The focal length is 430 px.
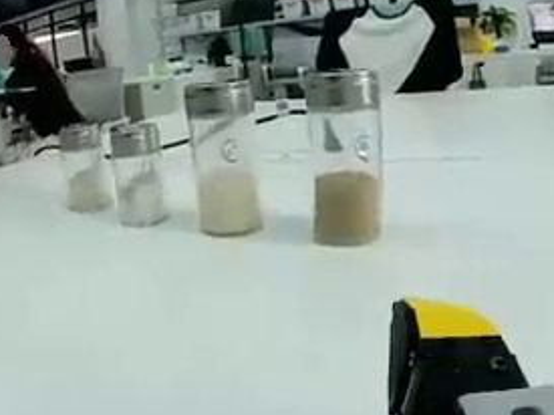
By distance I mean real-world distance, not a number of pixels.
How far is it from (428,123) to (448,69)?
45.2 cm

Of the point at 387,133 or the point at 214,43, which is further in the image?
the point at 214,43

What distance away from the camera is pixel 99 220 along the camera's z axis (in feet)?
1.279

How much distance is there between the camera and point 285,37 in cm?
488.6

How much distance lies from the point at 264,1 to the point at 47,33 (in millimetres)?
3427

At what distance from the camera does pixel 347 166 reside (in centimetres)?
29.0

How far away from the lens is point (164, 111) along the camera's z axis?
3.395 m

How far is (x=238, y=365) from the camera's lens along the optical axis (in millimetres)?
199

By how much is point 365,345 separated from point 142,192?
23.9 centimetres

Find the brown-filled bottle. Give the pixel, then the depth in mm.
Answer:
[345, 160], 290 mm

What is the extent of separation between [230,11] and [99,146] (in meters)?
3.786

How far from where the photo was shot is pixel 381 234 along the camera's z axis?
0.321 metres

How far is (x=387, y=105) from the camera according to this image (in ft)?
2.904

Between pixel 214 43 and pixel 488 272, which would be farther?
pixel 214 43

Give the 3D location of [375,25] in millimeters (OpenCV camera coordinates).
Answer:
(312, -513, 1150)

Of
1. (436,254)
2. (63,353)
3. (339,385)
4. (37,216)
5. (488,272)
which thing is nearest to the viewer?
(339,385)

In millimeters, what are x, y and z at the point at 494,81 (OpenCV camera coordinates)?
(1531, -743, 2551)

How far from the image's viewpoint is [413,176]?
43.6 centimetres
